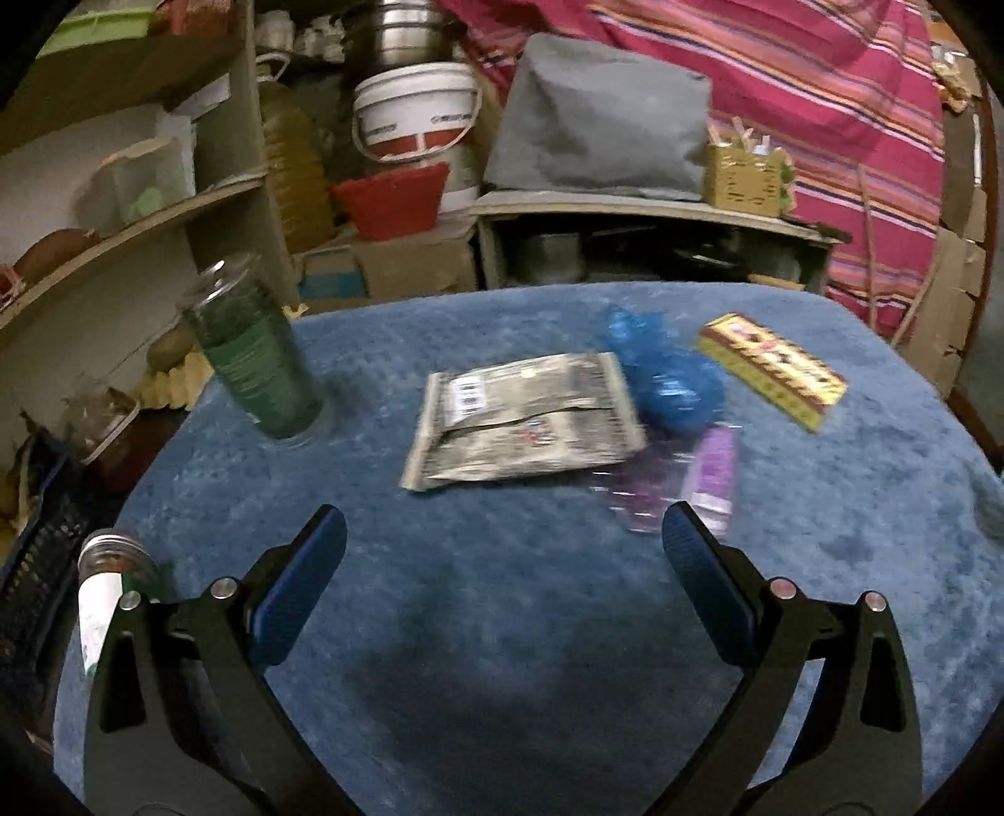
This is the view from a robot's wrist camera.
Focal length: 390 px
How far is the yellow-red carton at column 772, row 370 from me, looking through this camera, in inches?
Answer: About 8.7 inches from the camera.
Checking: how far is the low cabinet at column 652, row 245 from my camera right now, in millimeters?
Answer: Estimated at 770 millimeters.
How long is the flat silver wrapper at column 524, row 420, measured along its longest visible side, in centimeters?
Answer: Best guess, 12.4 centimeters.
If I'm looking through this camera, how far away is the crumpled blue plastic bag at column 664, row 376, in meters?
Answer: 0.180 meters, roughly.
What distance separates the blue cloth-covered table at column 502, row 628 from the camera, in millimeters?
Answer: I'd say 137 millimeters.
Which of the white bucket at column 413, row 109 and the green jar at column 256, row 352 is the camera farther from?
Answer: The white bucket is the more distant one.
